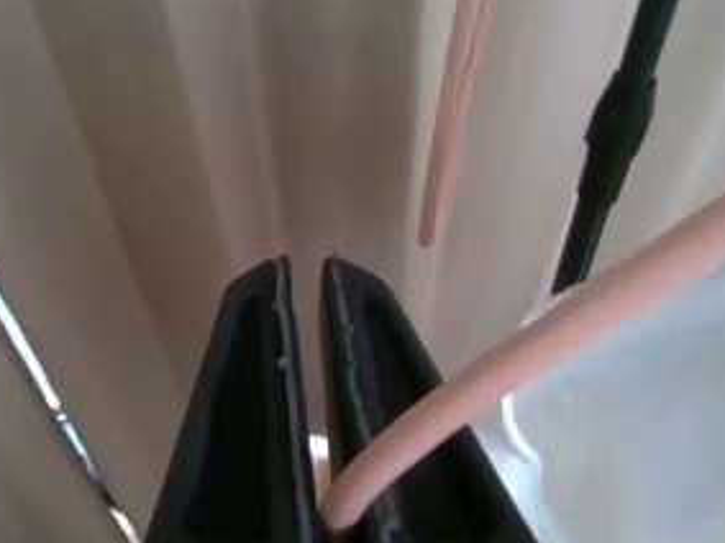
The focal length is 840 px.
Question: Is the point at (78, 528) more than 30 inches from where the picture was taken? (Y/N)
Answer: Y

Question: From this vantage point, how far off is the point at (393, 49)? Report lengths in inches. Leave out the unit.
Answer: 26.7

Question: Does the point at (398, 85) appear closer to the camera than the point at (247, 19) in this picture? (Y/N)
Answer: N

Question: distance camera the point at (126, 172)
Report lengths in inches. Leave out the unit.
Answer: 25.5

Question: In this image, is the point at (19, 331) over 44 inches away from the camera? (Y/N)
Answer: N

